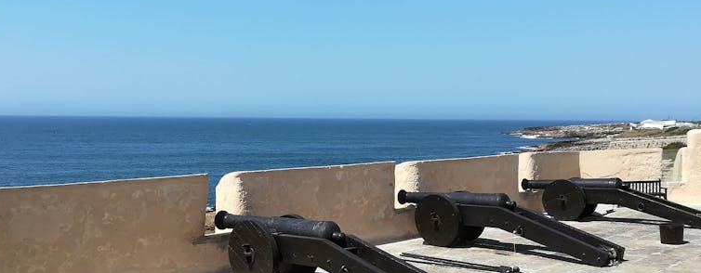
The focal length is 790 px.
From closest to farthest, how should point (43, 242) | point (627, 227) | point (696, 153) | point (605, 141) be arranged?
1. point (43, 242)
2. point (627, 227)
3. point (696, 153)
4. point (605, 141)

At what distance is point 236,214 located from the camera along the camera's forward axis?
670 cm

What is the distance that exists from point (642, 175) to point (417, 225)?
5.93 metres

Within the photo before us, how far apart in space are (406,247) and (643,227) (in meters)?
3.43

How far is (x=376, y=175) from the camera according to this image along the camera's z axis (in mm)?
8279

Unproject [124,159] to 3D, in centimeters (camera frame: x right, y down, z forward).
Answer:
(-1847, 186, 6402)

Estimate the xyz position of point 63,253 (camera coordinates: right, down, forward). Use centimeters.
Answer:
(-203, 83, 552)

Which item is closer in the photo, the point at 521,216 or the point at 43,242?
the point at 43,242

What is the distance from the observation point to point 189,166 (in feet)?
185

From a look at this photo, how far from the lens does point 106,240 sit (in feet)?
19.0

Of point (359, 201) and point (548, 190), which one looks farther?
point (548, 190)

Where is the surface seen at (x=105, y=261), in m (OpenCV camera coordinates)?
(-1.80, 0.92, 5.76)

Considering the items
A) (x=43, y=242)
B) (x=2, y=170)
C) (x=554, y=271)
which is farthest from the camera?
(x=2, y=170)

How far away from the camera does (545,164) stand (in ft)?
36.6

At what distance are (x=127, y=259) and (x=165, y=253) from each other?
339 mm

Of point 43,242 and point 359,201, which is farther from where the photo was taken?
point 359,201

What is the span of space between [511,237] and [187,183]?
13.4 feet

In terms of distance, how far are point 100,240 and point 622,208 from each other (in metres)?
8.42

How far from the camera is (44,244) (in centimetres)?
541

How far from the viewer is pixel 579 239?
733cm

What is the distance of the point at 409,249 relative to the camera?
7.97m

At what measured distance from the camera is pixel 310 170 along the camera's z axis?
7346 millimetres

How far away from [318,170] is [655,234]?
13.6 ft
